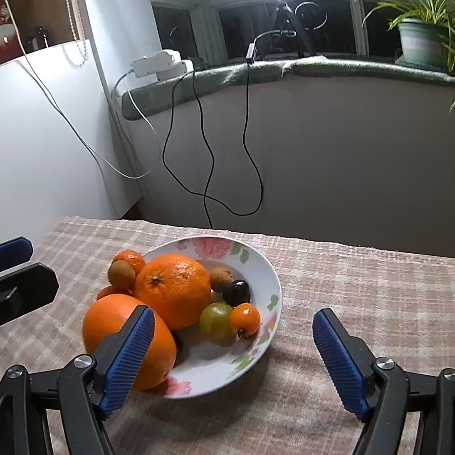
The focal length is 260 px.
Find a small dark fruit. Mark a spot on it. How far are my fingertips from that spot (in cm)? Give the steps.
Where the fingertips would meet: at (233, 314), depth ≈ 12.9 cm
Small dark fruit: at (238, 293), depth ≈ 22.5 cm
Ahead = object depth - fingertip depth = 22.5 - 12.9 = 9.6 cm
Right of the fingertips ≈ 0.4 cm
Down from the fingertips ≈ 0.8 cm
Total distance = √(ahead² + right² + down²) = √(9.6² + 0.4² + 0.8²) = 9.6 cm
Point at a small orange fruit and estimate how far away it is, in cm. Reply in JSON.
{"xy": [136, 255], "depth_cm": 24.7}
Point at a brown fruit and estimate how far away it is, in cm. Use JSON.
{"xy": [120, 272], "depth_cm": 20.8}
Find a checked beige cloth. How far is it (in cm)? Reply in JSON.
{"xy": [263, 447], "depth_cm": 14.4}
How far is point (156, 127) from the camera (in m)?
0.561
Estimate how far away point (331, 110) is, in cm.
41.6
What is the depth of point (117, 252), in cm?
35.1
